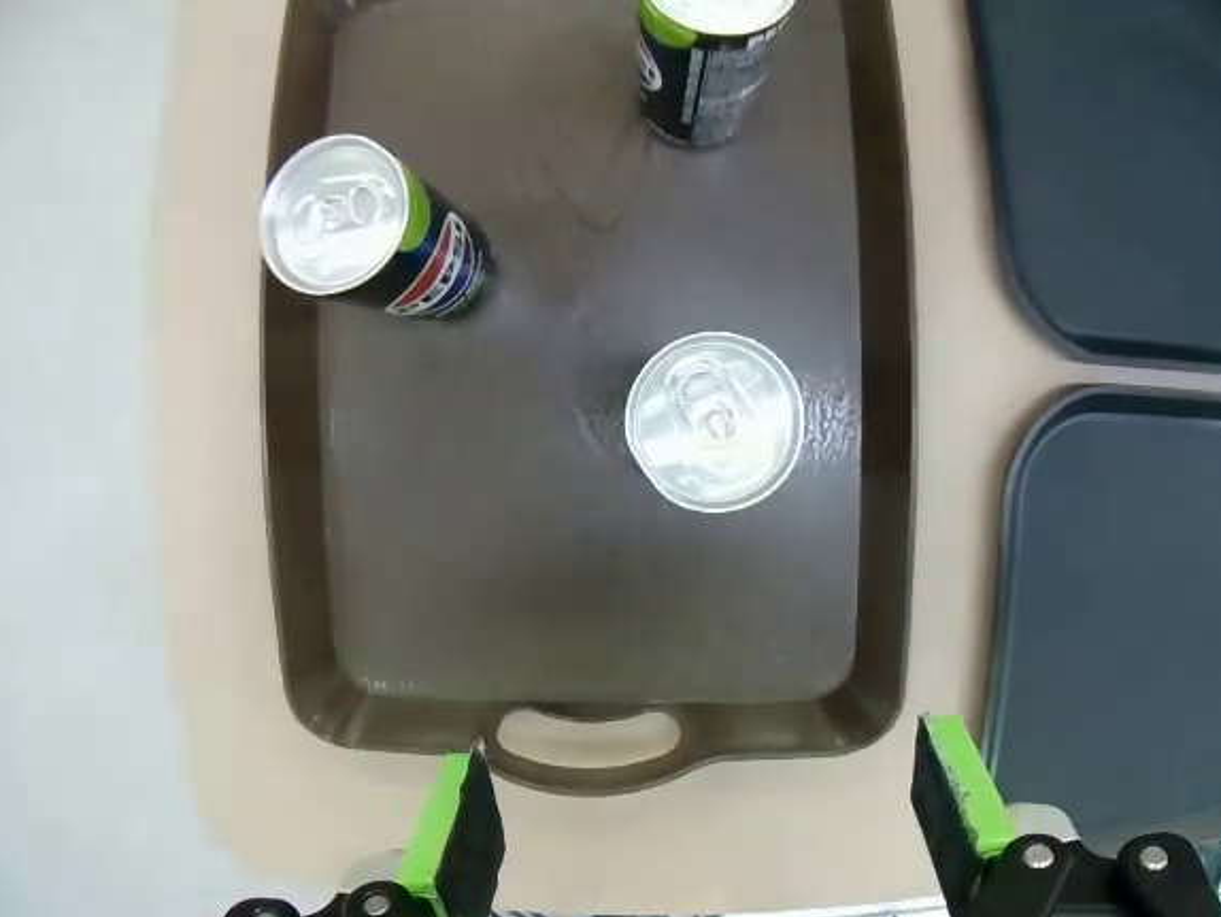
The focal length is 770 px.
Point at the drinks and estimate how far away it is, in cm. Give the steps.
Position in the image: (709, 418)
Opposite edges: (624, 422), (805, 422)
Apparent size = 805 − 624 = 181 px
True size ≈ 5.2 cm
Distance from the camera = focal length × true size ÷ apparent size = 770 × 5.2 ÷ 181 = 22.1 cm
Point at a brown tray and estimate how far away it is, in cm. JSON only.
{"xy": [600, 749], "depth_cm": 35.2}
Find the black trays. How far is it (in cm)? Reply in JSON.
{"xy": [1151, 618], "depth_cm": 35.1}
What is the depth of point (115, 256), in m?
0.315
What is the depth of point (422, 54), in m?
0.298
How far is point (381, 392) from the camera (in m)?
0.329
